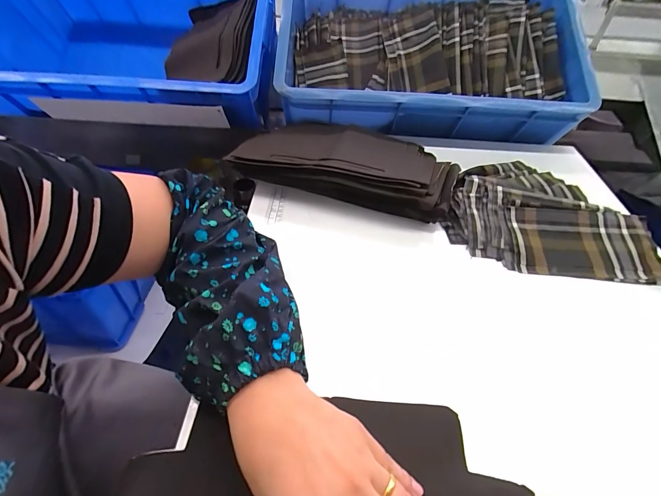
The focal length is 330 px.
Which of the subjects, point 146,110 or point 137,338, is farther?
point 137,338

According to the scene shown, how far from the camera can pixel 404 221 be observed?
1.431 ft

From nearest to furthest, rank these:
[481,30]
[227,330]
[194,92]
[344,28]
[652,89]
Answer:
1. [227,330]
2. [194,92]
3. [481,30]
4. [344,28]
5. [652,89]

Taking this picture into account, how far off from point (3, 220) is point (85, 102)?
45.6 centimetres

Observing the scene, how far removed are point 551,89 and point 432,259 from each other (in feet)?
1.358

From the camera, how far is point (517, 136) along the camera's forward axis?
0.607m

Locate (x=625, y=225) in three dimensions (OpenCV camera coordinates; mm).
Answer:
(373, -28, 417)

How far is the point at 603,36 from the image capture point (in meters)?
0.817

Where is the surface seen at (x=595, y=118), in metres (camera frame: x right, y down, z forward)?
(1.364, -0.666, 1.700)

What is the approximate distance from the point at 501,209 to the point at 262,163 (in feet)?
1.034

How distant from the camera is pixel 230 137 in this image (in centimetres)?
59.4

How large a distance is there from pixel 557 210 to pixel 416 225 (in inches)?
7.08

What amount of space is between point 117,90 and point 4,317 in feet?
1.454

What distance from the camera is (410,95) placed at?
1.733 feet

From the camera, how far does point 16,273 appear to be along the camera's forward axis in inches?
8.10

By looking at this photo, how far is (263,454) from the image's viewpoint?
0.204 m

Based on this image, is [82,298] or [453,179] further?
[82,298]

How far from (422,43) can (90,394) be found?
735mm

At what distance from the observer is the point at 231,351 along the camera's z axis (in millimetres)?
230

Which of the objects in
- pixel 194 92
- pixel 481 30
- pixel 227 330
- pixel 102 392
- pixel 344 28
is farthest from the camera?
pixel 344 28

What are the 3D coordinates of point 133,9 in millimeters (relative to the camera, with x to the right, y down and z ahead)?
(-413, -500, 695)

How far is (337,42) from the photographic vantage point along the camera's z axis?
58.6cm

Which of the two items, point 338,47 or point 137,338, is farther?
point 137,338
